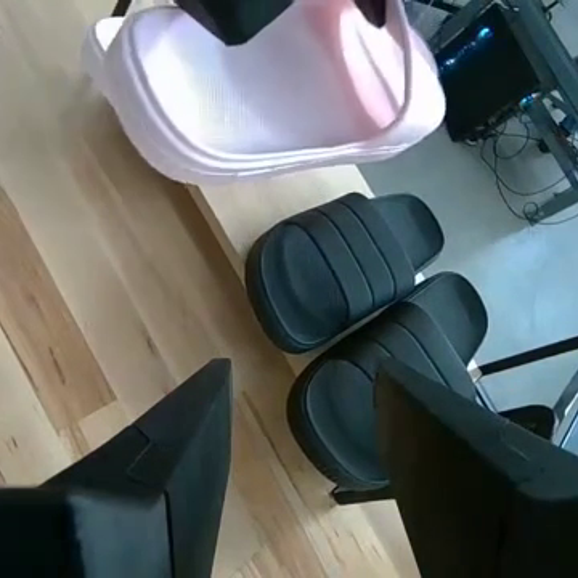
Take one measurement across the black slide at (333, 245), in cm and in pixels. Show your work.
Real size ≈ 8.7 cm
Edge pixels: (312, 209), (371, 312)
Size in the image = √((371 - 312)² + (312 - 209)²) = 119 px
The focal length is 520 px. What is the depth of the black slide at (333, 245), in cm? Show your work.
Depth = focal length · real size / size in the image = 520 · 8.7 / 119 = 38.0 cm
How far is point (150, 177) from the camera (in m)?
0.431
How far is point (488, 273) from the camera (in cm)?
245.7
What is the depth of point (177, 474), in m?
0.062
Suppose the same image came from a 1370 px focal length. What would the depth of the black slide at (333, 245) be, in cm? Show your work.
Depth = focal length · real size / size in the image = 1370 · 8.7 / 119 = 100.2 cm
